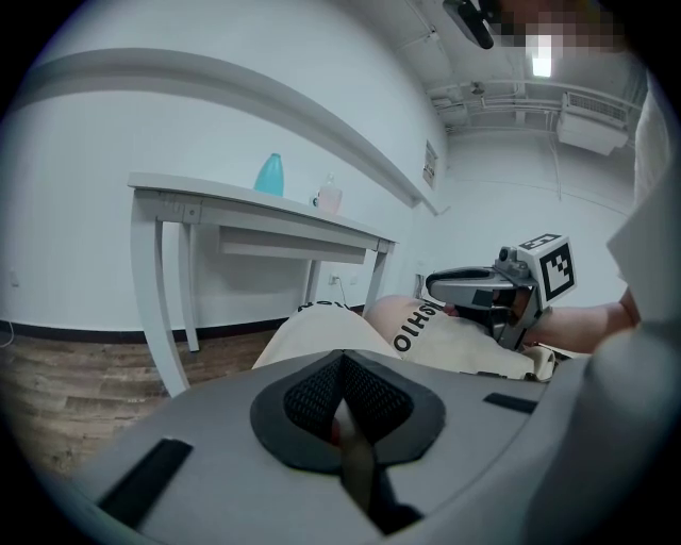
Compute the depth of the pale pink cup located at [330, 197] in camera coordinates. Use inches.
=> About 18.9 in
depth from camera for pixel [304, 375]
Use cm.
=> About 7.2 cm
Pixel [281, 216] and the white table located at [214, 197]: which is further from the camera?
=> Pixel [281, 216]
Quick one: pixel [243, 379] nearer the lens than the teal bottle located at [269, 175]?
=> Yes
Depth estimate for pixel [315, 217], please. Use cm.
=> About 36.4 cm
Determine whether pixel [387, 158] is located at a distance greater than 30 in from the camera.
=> Yes
